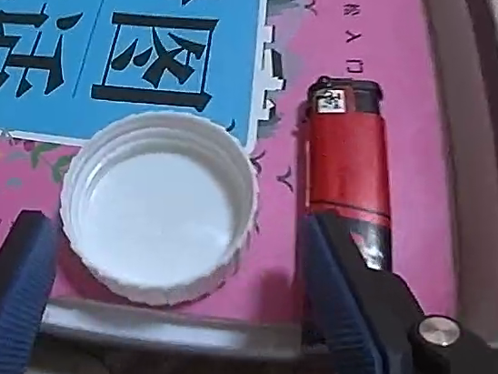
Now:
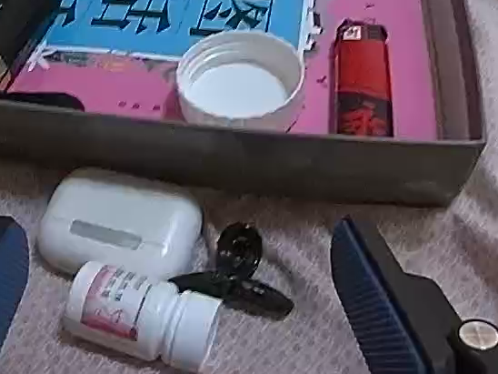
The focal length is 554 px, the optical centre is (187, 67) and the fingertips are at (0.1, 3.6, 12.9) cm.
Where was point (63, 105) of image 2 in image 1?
out of view
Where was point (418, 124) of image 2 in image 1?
[427, 252]
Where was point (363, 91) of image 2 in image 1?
[350, 211]
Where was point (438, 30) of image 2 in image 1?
[452, 83]
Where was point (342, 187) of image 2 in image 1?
[313, 367]
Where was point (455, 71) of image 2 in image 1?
[482, 162]
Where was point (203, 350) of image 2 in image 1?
out of view
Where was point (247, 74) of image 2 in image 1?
[175, 181]
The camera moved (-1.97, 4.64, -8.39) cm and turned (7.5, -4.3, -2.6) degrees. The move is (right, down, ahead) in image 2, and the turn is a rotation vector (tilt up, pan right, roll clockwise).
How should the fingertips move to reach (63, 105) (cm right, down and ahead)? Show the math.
Same point in image 1: out of view, so can't triangulate
Depth by eye ≈ 21.0 cm
Right of the camera = (x - centre x) * depth / focal length = (63 - 187) * 21.0 / 554 = -4.7 cm
Down from the camera = (y - centre y) * depth / focal length = (105 - 67) * 21.0 / 554 = 1.4 cm
From the fingertips = (right, down, depth) - fingertips = (-4.7, 1.4, 21.0) - (0.1, 3.6, 12.9) = (-4.8, -2.2, 8.1) cm
Between the fingers? no
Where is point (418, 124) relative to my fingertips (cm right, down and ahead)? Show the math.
Same point in image 1: (427, 252)
Lens distortion: significant, but it mostly cancels in the depth
Corrected for the turn = (427, 252) rotated by (-7.5, 4.3, 2.6) degrees = (483, 359)
Parallax in y = 359 - 124 = 235 px
Pixels from centre = 359 - 67 = 292 px
Depth = (focal length * move down - pixels from centre * move ahead) / parallax = (554 * 4.64 - 292 * (-8.39)) / 235 = (2570.56 - (-2449.88)) / 235 = 5020.44 / 235 = 21.4 cm
Right of the camera ≈ 9.6 cm
Down from the camera ≈ 2.3 cm
From the fingertips = (right, down, depth) - fingertips = (9.6, 2.3, 21.4) - (0.1, 3.6, 12.9) = (9.5, -1.3, 8.5) cm
Between the fingers? no
